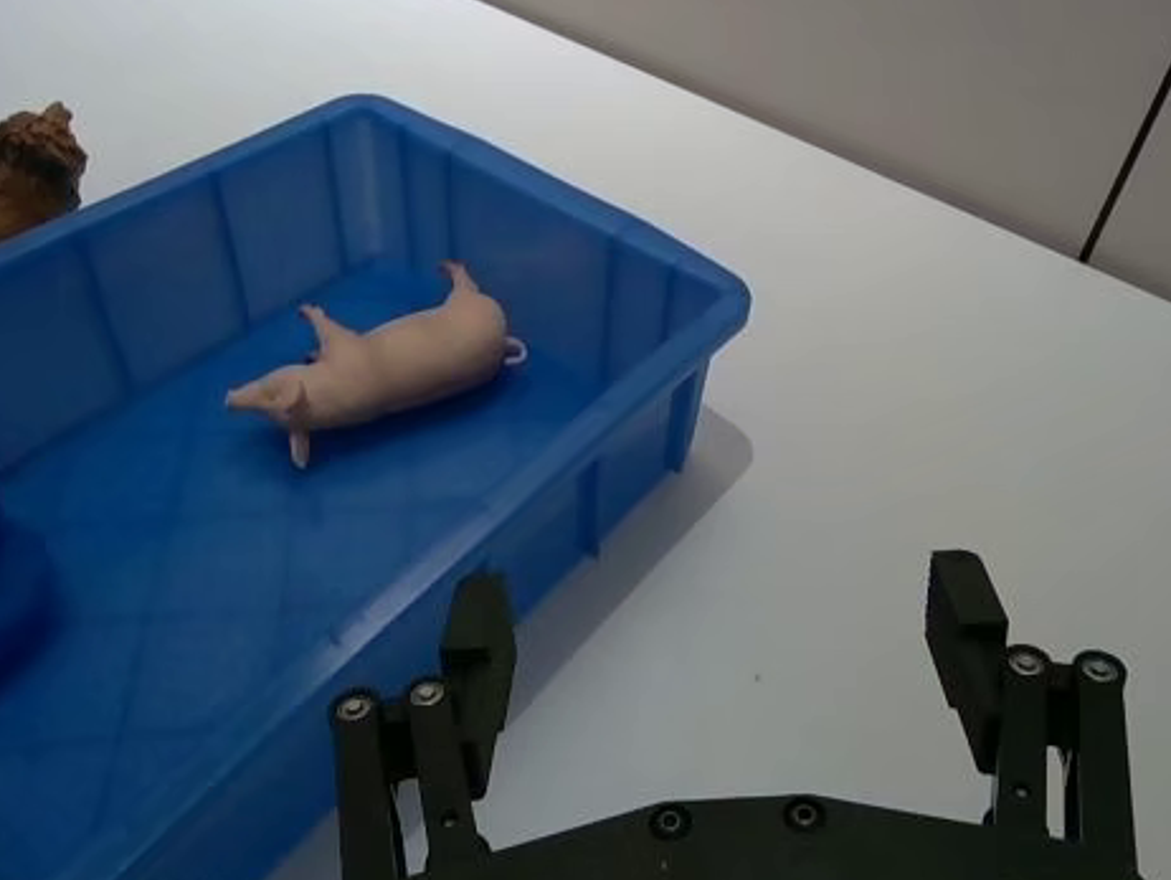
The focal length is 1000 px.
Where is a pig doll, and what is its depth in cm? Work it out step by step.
Pixel: (422, 358)
Edges: (254, 410), (490, 298)
Span in pixels = sqrt((490 - 254)^2 + (410 - 298)^2) = 261 px
Real span ≈ 8.6 cm
Depth = focal length * real span / span in pixels = 1000 * 8.6 / 261 = 33.0 cm
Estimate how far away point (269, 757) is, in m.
0.197
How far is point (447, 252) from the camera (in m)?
0.377
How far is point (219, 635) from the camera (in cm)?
27.7
